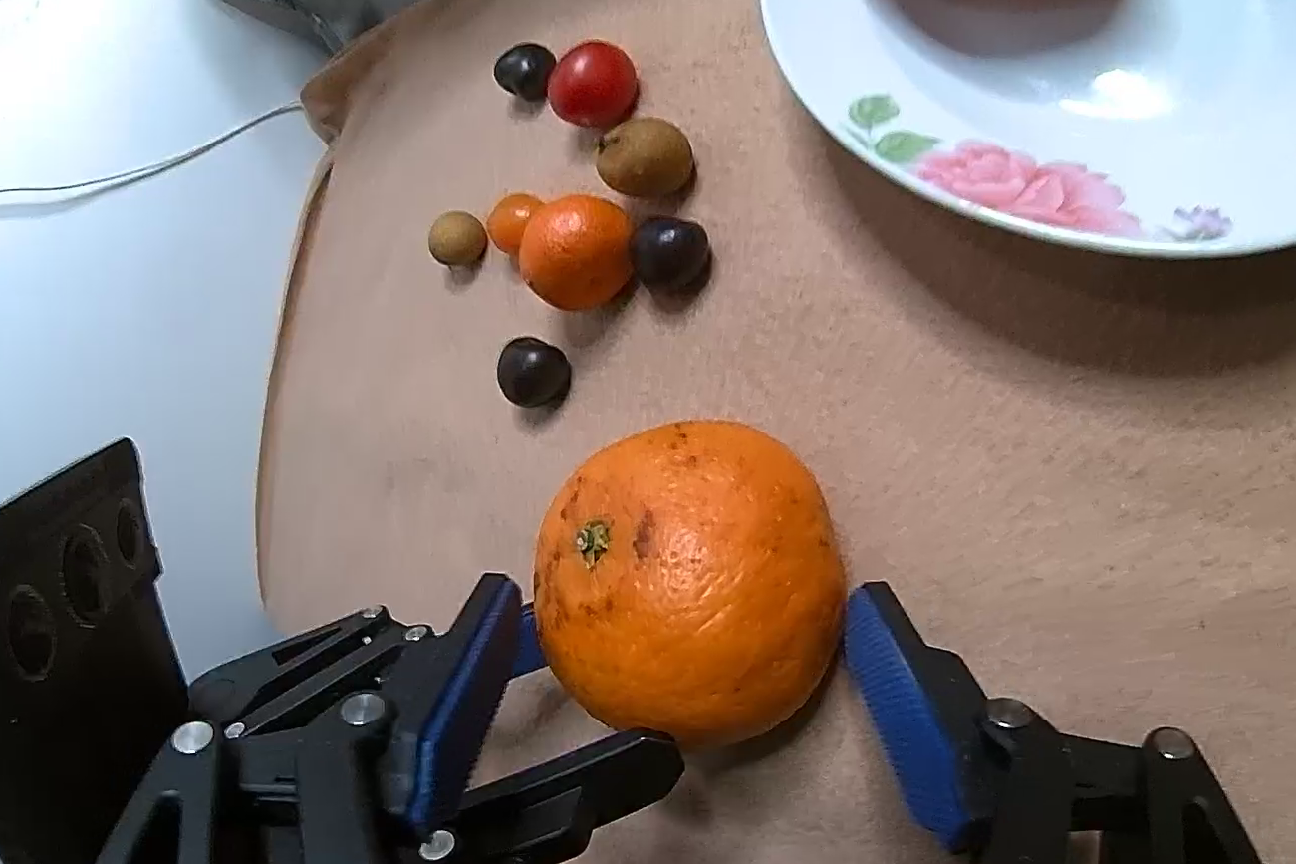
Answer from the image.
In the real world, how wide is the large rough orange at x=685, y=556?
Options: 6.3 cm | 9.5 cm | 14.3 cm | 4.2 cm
6.3 cm
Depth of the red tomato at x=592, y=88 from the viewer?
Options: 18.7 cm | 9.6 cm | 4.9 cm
18.7 cm
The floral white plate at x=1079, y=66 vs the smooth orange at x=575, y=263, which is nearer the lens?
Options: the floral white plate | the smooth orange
the floral white plate
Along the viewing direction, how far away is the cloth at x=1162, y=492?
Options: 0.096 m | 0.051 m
0.096 m
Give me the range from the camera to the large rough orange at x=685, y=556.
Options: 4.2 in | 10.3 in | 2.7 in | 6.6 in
4.2 in
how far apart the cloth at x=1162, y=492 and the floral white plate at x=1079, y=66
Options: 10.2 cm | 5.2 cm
10.2 cm
